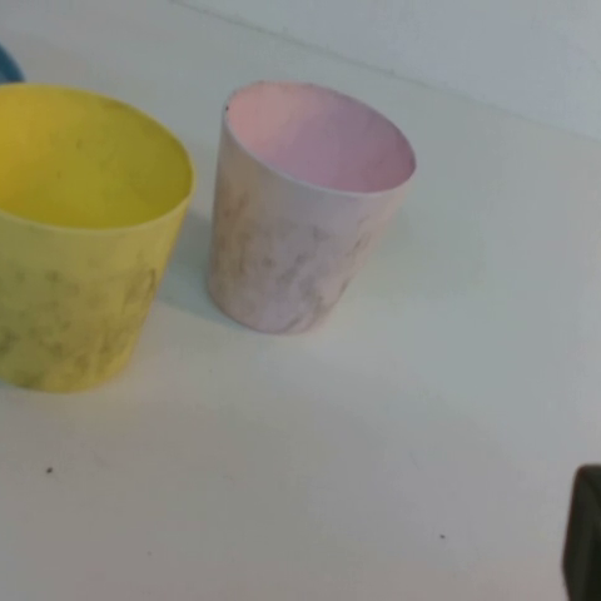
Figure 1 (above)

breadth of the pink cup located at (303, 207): 7.8 centimeters.
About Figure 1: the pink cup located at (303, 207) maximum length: 12.0 centimeters.
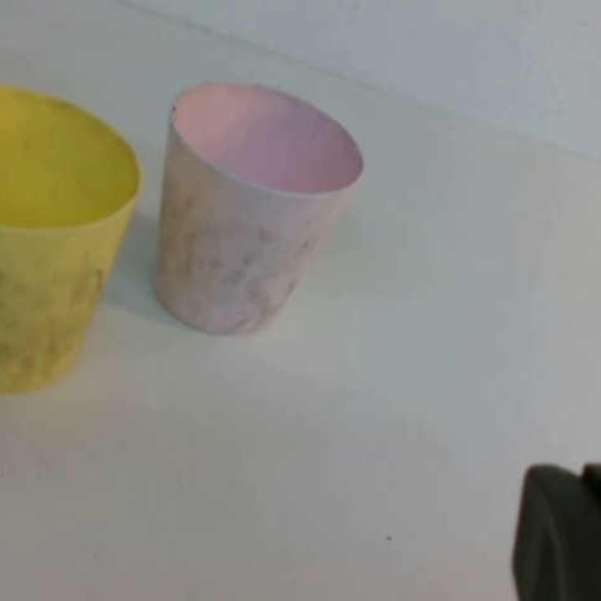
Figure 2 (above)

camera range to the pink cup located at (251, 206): 31.1 centimeters.
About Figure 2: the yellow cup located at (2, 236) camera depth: 24.2 centimeters.
